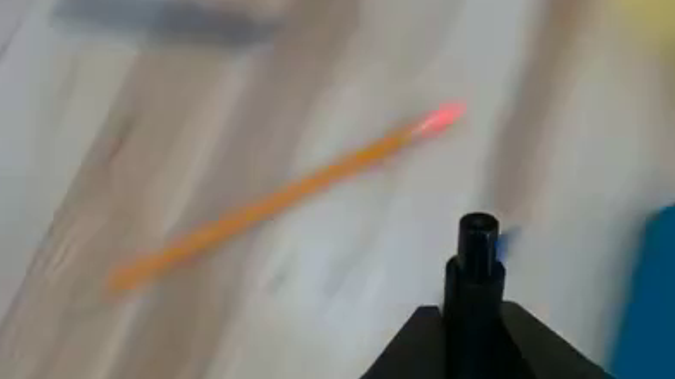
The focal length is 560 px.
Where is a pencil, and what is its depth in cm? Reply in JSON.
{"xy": [290, 193], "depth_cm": 25.2}
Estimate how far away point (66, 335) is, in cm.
21.8
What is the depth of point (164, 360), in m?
0.23
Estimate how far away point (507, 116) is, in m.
0.30
